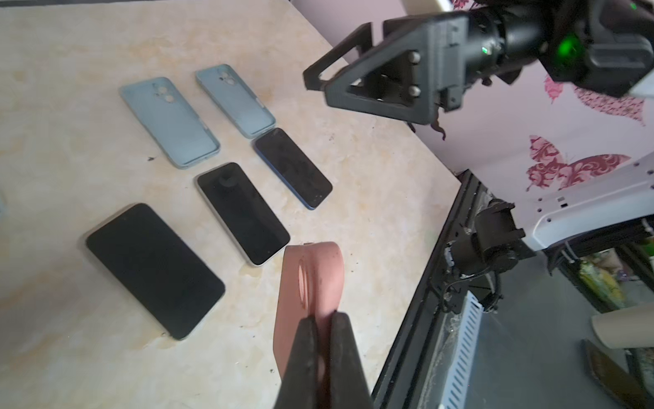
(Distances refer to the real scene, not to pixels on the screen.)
The Euclidean distance from the spot at (568, 46) to the spot at (453, 44) measures 11.2 cm.
From where the picture was taken, the spot at (453, 44) is about 18.7 cm away.
The spot at (66, 273) and the spot at (424, 385) sit about 46.0 cm from each other.
The real-world distance between the spot at (250, 400) and the spot at (54, 53) is approximately 49.4 cm.
Of the spot at (318, 303) and the spot at (66, 273), nearest the camera position is the spot at (318, 303).
From the look of it, the spot at (424, 385) is 42.5 cm from the camera.
